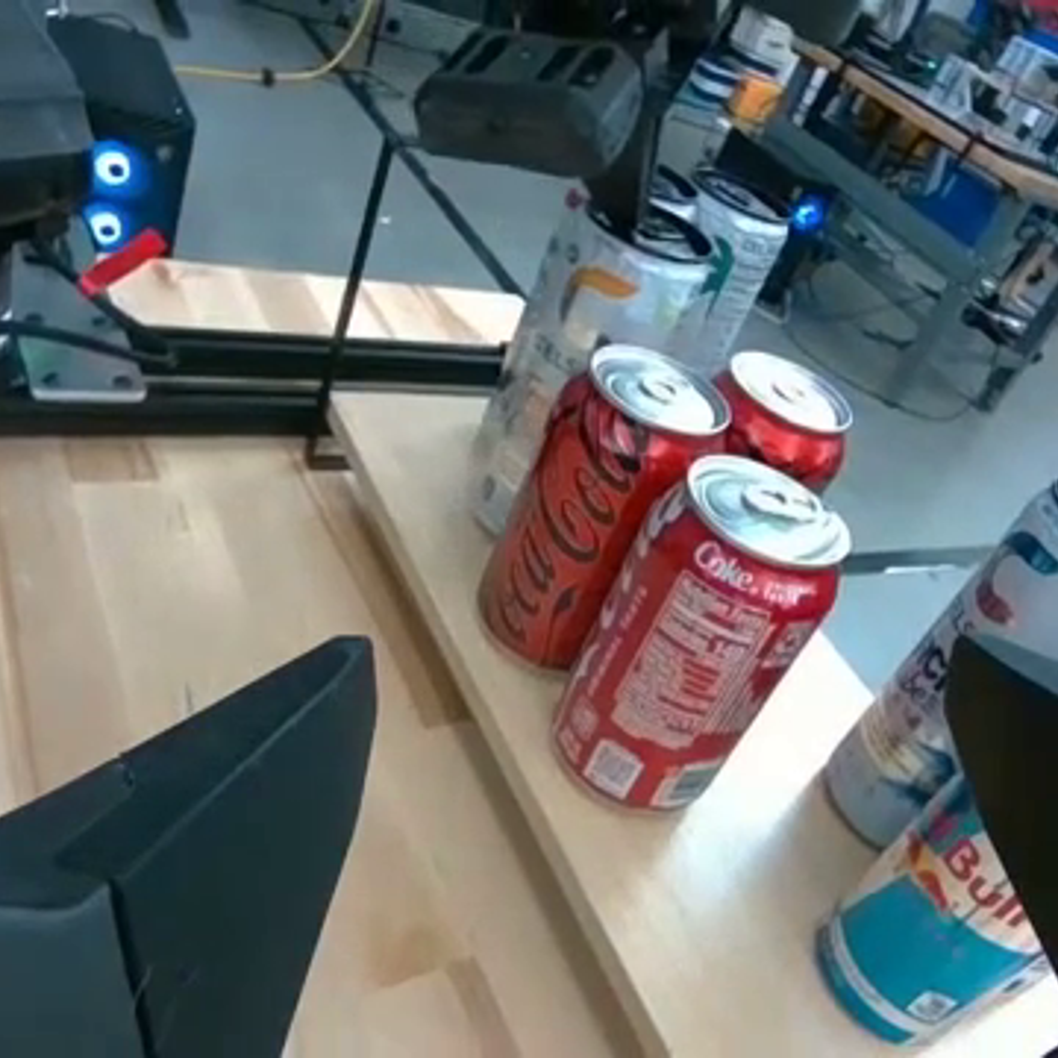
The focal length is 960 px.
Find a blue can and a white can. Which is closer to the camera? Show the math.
Blue can: pixel (930, 950), depth ≈ 29.1 cm
White can: pixel (615, 289), depth ≈ 37.4 cm
Compare the depths: 29.1 < 37.4
Closer to the camera: blue can
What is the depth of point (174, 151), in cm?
170.8
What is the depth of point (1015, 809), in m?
0.094
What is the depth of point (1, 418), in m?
0.434
